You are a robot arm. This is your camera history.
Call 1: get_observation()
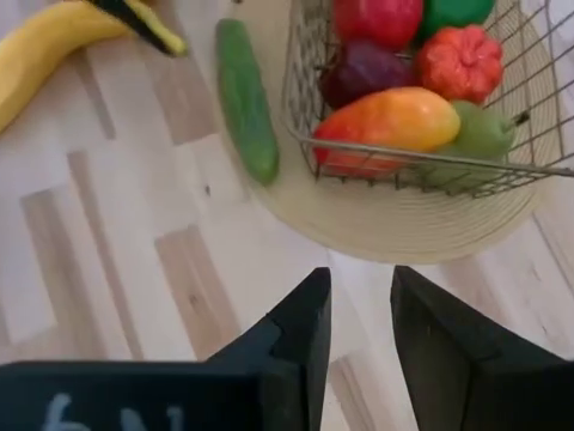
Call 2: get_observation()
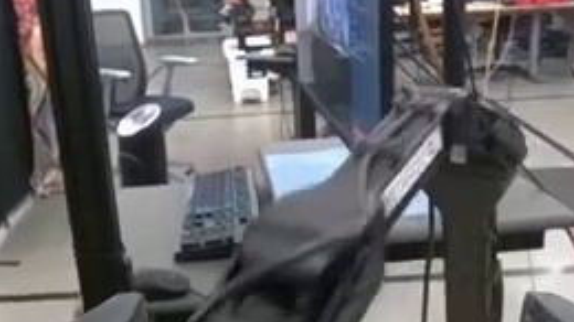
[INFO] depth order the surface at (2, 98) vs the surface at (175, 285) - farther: surface at (2, 98)
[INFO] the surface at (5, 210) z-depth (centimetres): 383.9
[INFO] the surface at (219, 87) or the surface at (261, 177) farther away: surface at (219, 87)
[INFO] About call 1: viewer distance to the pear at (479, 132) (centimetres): 29.1
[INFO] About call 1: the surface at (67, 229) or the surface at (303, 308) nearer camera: surface at (303, 308)
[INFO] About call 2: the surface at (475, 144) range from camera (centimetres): 57.0
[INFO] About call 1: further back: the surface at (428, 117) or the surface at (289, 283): surface at (289, 283)
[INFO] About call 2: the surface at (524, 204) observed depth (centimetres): 124.2
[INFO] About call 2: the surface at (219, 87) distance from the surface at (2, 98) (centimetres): 150.4
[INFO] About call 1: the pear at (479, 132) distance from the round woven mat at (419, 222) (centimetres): 10.2
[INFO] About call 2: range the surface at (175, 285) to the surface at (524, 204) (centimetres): 61.0
